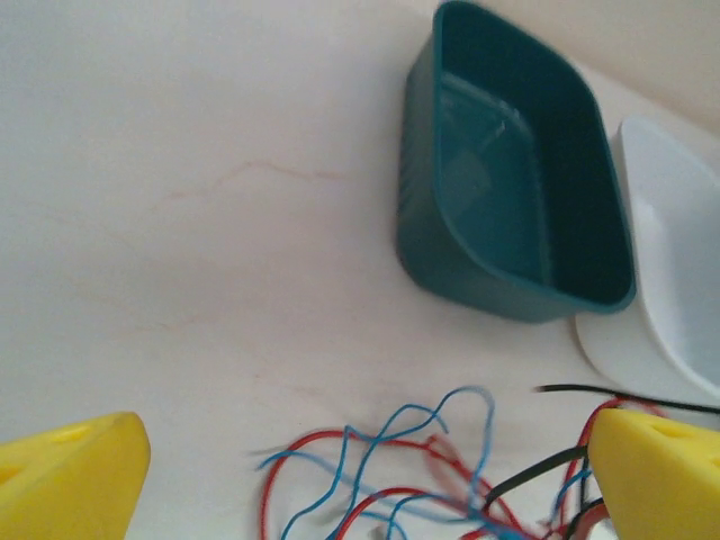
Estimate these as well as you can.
Prompt: Say whether the point at 687,291 is located less than 200 millimetres from the camera that shot this. Yes or no?
Response: no

Prompt: What's the range from the camera to the point at 255,380, in millimeters? Number only.
Response: 222

Prompt: For this image, determine the depth of the point at 161,484. Answer in millimeters. Number only.
Response: 187

